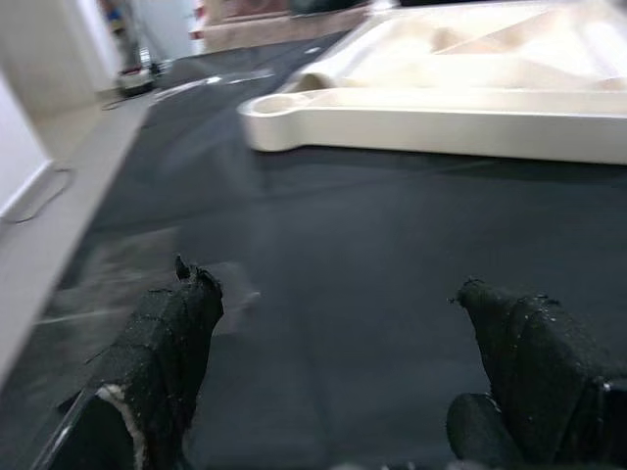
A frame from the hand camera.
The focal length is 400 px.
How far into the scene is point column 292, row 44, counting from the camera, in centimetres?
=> 73 cm
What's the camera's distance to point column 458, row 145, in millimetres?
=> 315 mm
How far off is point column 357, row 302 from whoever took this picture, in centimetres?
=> 21 cm
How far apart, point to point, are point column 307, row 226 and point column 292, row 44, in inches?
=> 23 in
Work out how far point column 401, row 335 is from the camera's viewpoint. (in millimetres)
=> 187 mm
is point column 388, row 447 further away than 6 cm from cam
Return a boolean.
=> true
